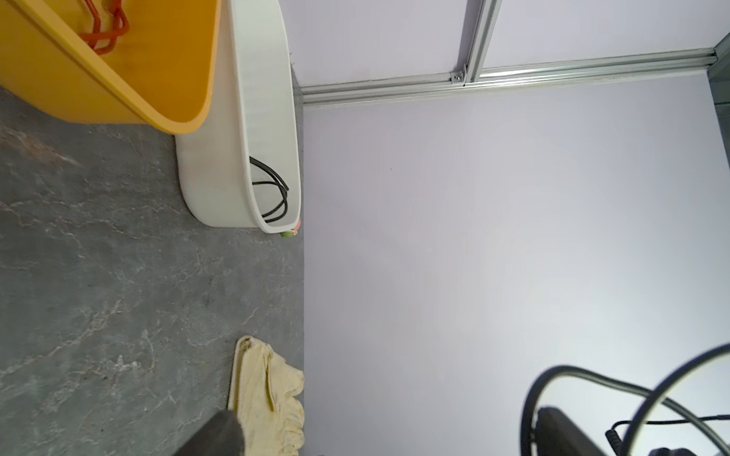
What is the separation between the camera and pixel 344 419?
0.68m

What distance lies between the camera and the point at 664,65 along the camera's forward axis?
0.79 m

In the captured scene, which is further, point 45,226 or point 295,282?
point 295,282

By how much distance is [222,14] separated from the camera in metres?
0.28

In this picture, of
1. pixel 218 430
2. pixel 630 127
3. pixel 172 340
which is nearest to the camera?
pixel 218 430

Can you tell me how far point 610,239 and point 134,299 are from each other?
0.83m

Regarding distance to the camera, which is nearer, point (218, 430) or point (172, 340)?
point (218, 430)

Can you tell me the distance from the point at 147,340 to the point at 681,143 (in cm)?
103.2

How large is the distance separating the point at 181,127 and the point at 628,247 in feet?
2.75

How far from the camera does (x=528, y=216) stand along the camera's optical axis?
29.51 inches

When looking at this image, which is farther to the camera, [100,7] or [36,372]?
[100,7]

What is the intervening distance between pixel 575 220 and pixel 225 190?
71.9 centimetres

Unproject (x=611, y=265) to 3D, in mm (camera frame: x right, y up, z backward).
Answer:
(509, -72, -714)

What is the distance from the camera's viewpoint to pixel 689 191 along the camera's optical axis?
73.9cm

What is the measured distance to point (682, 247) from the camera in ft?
2.34

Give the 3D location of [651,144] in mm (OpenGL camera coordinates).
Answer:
(643, 175, -771)

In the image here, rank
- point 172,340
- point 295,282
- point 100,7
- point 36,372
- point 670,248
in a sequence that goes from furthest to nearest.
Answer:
point 670,248 > point 295,282 > point 172,340 > point 100,7 > point 36,372

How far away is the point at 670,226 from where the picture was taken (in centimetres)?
72.4

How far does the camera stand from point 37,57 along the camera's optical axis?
141 millimetres

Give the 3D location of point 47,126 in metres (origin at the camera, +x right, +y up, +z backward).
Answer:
(-0.165, 0.050, -0.193)

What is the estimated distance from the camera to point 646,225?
72.8cm

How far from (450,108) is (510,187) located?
222mm
